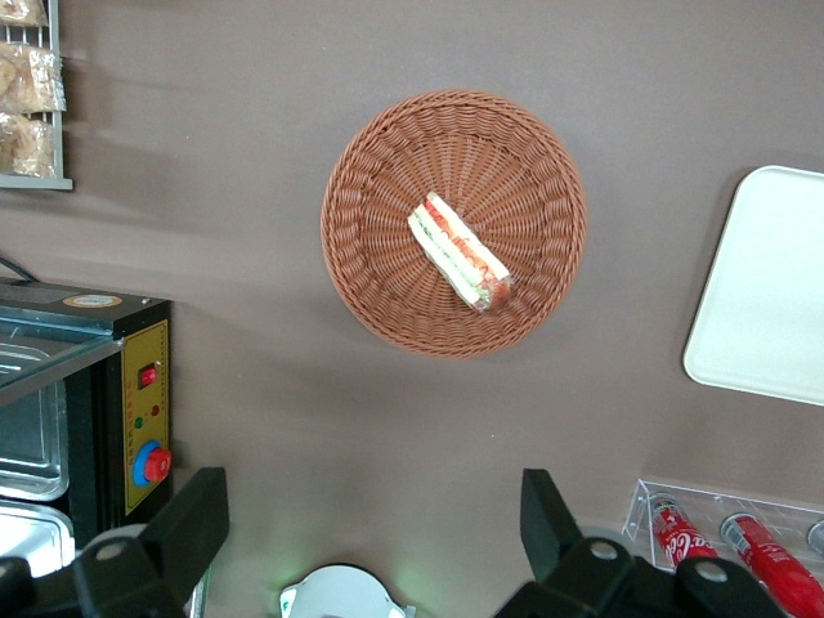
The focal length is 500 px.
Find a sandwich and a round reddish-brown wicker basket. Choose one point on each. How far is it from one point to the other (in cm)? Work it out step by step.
Sandwich: pixel (458, 252), depth ~ 51.7 cm
Round reddish-brown wicker basket: pixel (372, 219), depth ~ 59.9 cm
Gap in the image plane ~ 10.9 cm
Depth gap = 59.9 - 51.7 = 8.2 cm
Total distance = sqrt(gap in the image plane**2 + depth gap**2) = sqrt(10.9**2 + 8.2**2) = 13.6 cm
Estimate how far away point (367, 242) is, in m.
0.605
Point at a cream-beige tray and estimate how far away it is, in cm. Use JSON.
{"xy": [770, 296], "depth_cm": 59.2}
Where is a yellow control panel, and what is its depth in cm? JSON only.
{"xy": [144, 413], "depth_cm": 61.2}
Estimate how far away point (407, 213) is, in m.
0.594
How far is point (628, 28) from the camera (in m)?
0.540
